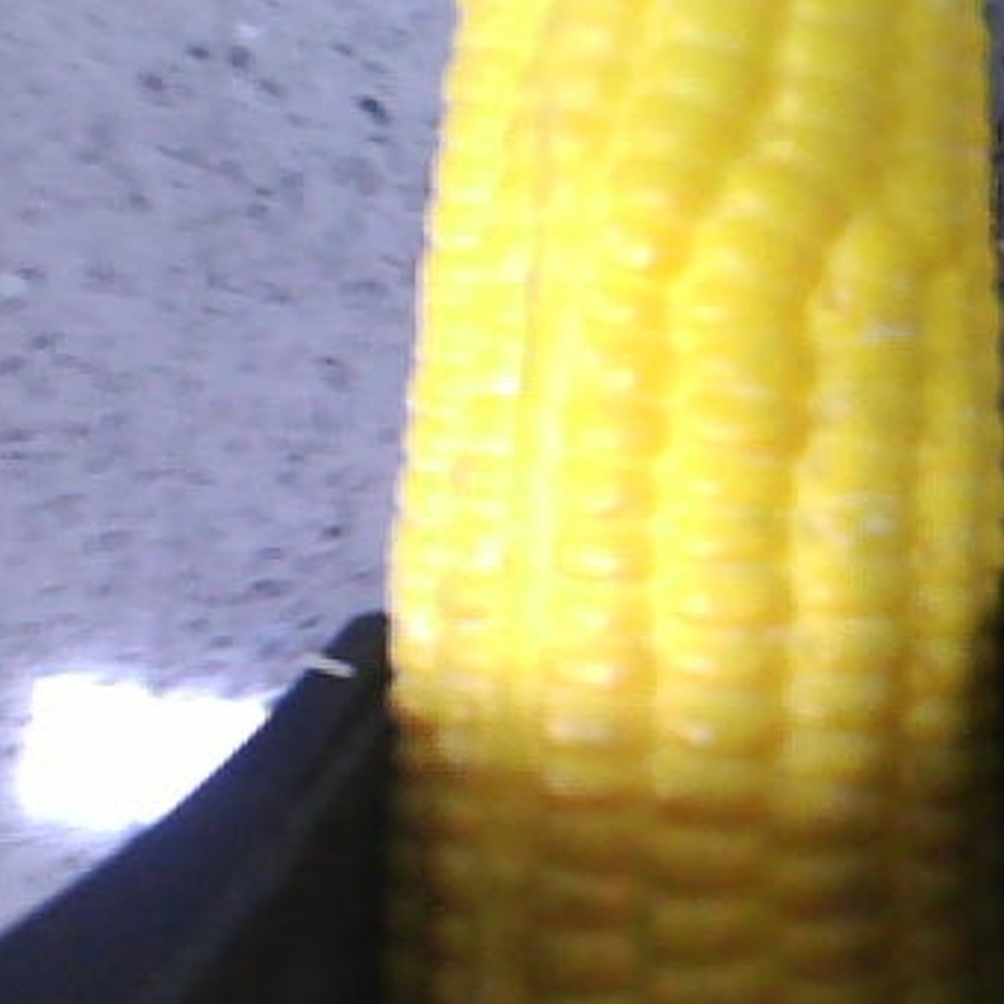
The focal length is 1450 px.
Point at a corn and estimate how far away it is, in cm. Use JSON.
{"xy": [702, 528], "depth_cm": 9.3}
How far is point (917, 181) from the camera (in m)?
0.103
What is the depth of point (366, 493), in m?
0.167
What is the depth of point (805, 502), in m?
0.095
